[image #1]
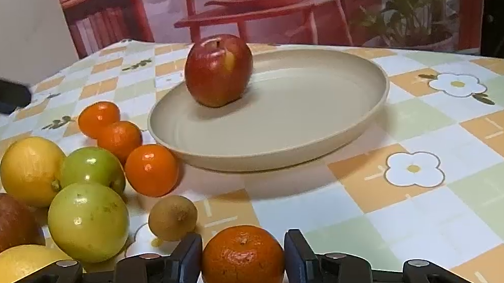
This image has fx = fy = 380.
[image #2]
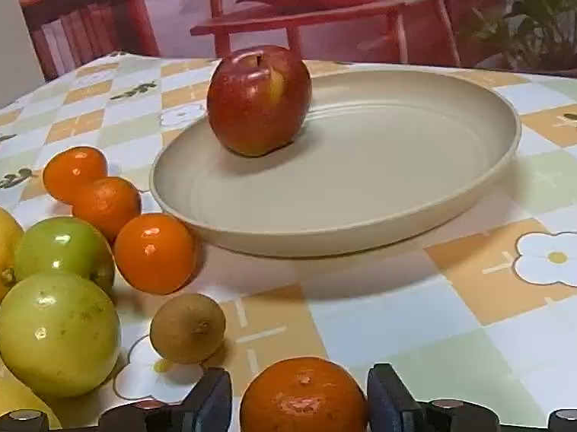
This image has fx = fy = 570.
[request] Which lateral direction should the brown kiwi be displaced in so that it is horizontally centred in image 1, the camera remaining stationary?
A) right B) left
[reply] A
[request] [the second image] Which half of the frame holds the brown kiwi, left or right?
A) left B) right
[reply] A
